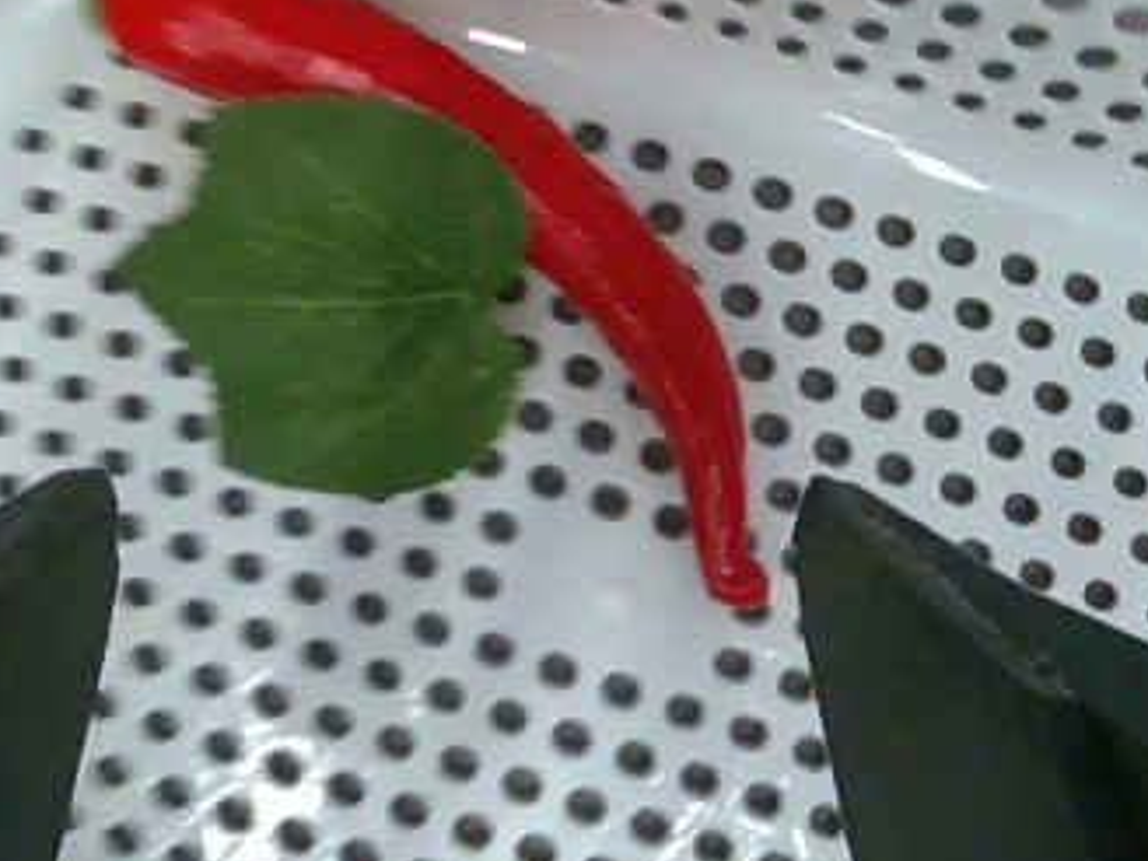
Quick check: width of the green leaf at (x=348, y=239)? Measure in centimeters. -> 6.9 cm
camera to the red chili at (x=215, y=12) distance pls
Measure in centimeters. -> 23.3 cm
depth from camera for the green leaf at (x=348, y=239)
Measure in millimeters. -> 236 mm
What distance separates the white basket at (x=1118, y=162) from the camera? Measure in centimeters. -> 24.2 cm
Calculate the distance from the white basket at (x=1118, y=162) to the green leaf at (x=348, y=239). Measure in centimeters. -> 13.7 cm
